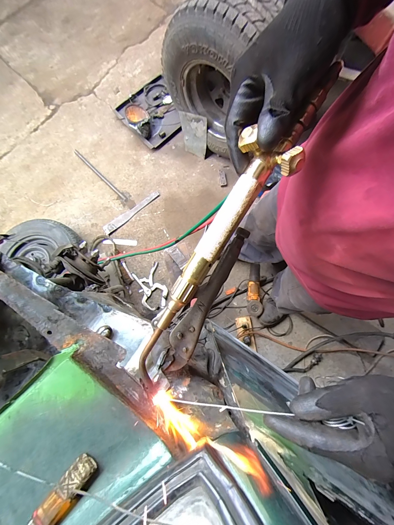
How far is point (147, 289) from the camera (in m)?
1.354
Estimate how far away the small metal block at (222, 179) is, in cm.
154.1
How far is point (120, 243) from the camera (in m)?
1.443
